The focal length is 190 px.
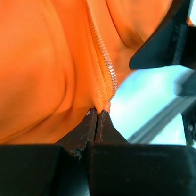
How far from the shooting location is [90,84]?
0.486 ft

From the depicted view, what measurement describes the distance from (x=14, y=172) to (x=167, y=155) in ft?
0.087

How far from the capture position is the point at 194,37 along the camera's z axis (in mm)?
208

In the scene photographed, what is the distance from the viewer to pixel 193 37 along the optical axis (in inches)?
8.22

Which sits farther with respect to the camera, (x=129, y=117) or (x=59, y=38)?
(x=129, y=117)

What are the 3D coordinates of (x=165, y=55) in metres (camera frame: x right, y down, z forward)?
(0.078, -0.050, 0.211)

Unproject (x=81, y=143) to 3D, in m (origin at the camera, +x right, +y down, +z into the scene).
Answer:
(-0.007, 0.020, 0.082)

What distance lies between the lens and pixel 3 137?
16.9cm

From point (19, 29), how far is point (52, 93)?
69 millimetres

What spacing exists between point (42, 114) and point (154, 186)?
169 millimetres

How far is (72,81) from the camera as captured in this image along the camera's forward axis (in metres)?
0.206

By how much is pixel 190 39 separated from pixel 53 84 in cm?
16.6

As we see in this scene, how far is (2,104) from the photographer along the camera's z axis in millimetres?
165

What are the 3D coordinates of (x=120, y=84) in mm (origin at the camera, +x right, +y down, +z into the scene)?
(35, -21, 278)

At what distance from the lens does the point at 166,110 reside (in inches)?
15.22

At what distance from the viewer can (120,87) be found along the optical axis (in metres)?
0.284

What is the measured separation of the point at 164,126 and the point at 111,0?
10.14 inches

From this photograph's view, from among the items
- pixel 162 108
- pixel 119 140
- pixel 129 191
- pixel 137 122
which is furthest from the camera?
pixel 162 108

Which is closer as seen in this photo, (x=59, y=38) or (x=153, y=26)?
(x=59, y=38)

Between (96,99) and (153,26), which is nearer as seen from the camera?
(96,99)

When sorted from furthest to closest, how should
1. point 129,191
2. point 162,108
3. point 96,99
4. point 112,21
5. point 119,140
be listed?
point 162,108, point 112,21, point 96,99, point 119,140, point 129,191

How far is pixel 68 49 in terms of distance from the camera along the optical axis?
0.695ft

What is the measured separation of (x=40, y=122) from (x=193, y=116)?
40.9 cm
